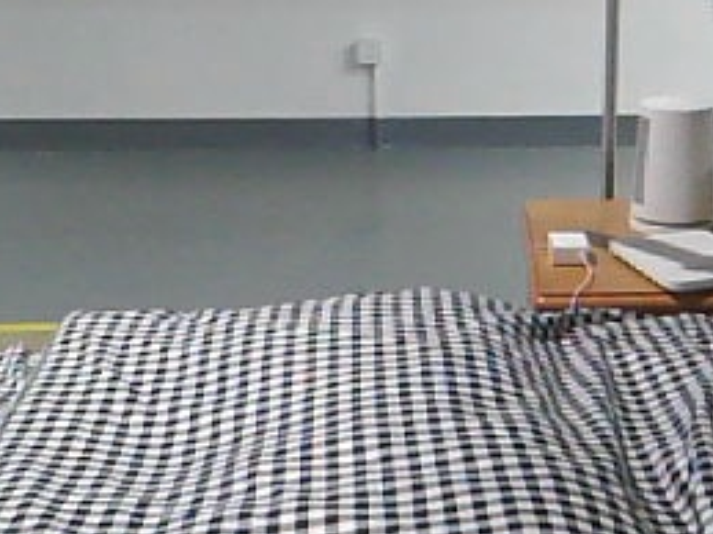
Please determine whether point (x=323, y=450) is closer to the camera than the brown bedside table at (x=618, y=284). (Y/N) Y
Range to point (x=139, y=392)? Roughly 4.2 feet
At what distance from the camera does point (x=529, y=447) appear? Roughly 3.5 feet
